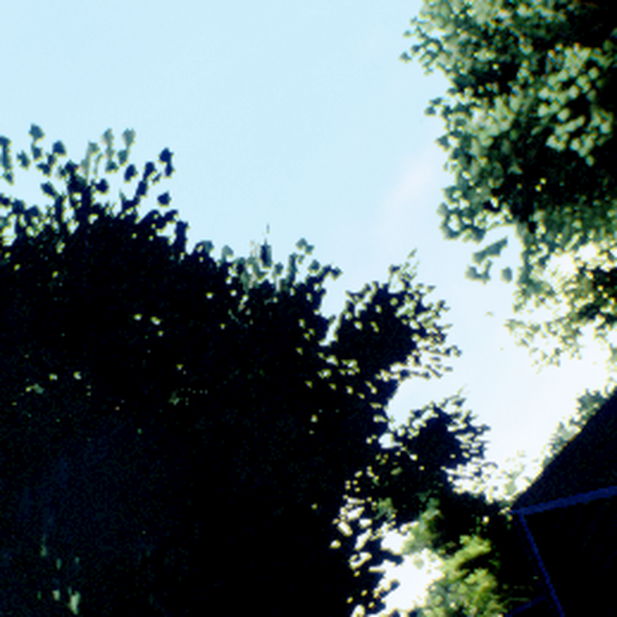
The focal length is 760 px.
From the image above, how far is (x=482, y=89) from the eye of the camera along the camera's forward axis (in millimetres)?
26966

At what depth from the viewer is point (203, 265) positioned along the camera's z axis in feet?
71.3

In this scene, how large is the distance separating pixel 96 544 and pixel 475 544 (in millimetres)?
35858

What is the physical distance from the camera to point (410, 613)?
40.1 feet

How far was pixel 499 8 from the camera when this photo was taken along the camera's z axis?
87.9 feet

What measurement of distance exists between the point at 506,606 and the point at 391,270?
2839 cm

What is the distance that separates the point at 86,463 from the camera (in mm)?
11421

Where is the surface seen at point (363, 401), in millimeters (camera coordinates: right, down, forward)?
(1595, 2926, 23174)

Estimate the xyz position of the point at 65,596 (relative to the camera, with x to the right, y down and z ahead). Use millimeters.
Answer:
(-3330, 3949, 9633)

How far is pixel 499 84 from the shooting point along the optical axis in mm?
25502

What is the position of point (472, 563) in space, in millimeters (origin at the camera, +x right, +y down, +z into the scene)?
(9641, 15118, 44137)

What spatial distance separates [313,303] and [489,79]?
31.6ft

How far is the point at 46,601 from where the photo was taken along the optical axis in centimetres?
862

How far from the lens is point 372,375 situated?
24.9 m

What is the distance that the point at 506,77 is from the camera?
1005 inches

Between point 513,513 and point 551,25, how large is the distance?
16.2m

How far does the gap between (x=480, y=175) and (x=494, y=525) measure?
28.6 m
